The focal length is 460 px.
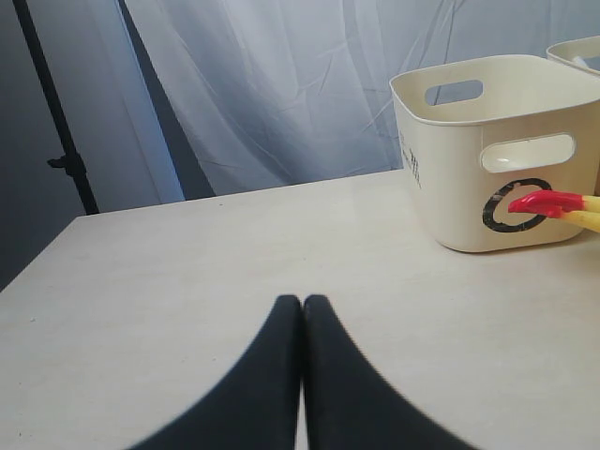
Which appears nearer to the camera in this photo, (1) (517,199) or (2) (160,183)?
(1) (517,199)

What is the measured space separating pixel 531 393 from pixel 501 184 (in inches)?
7.09

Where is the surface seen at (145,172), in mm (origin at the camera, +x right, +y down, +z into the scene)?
(-375, -77, 1138)

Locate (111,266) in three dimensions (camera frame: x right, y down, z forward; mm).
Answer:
(-237, 79, 587)

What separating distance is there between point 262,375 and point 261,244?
49.3 centimetres

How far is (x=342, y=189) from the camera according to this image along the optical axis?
2.187ft

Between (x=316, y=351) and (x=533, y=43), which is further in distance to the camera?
(x=533, y=43)

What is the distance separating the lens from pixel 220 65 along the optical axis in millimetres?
841

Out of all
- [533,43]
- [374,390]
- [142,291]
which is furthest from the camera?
[533,43]

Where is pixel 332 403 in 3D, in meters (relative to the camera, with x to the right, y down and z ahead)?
(0.005, 0.030, 0.070)

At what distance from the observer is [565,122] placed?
0.391m

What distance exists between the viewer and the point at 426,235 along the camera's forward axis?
51.9 cm

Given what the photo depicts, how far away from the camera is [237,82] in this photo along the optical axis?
849 mm

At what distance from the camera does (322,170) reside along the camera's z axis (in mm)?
899

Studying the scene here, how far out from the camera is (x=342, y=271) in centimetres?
48.6

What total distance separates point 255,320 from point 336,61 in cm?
50.8

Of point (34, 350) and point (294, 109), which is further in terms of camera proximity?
point (294, 109)

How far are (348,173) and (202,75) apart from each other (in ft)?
1.093

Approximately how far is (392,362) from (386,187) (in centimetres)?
32.1

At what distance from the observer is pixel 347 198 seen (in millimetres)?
639

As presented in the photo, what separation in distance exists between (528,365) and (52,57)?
106.4cm

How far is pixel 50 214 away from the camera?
1053 millimetres

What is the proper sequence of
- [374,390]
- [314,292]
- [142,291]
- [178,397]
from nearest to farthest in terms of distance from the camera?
[374,390], [178,397], [314,292], [142,291]
